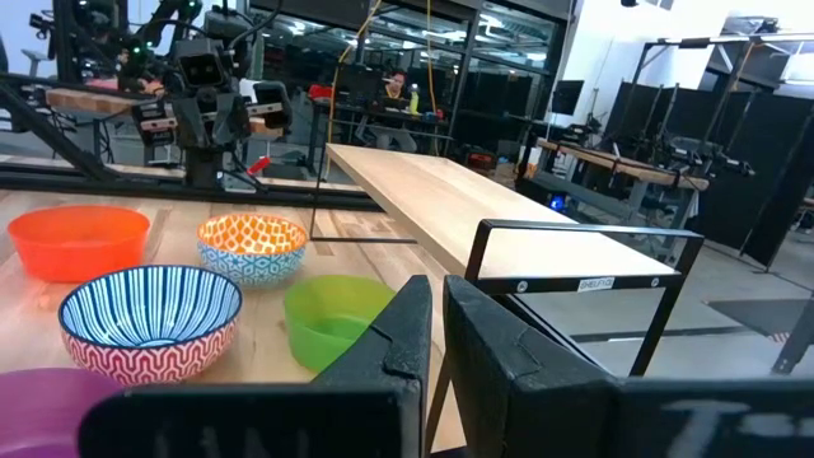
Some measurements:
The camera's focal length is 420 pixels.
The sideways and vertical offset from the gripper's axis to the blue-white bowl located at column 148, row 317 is 8.6 in to the left and 5.1 in down.
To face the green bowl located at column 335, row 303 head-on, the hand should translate 3.2 in to the left and 6.4 in down.
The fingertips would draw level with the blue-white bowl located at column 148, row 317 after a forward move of 7.5 in.
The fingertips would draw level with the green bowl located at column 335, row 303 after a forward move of 10.8 in.
